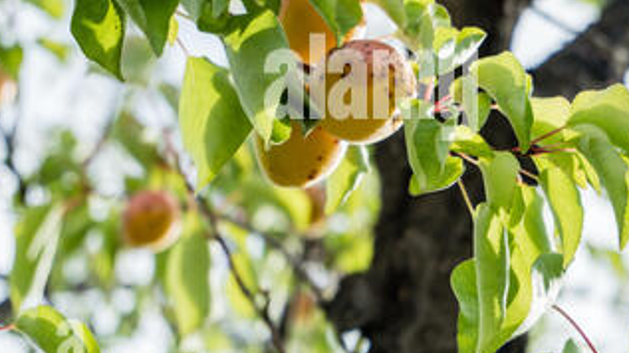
From the viewpoint of this photo, the apricot at (362,90) is 56.8 cm away.
The point at (362,100) lies at roughly 56.6 cm from the camera.
The depth at the point at (562,175) is 55.4 cm.
The camera sees the point at (520,300) at a depth of 53.0 cm.
Along the camera's viewing axis, the point at (330,80) is 57.9 cm out.
Straight-line distance, the apricot at (362,90) to the point at (562,175): 8.8 cm.
distance from the point at (520,300) to the point at (362,100) is roughly 10.4 cm
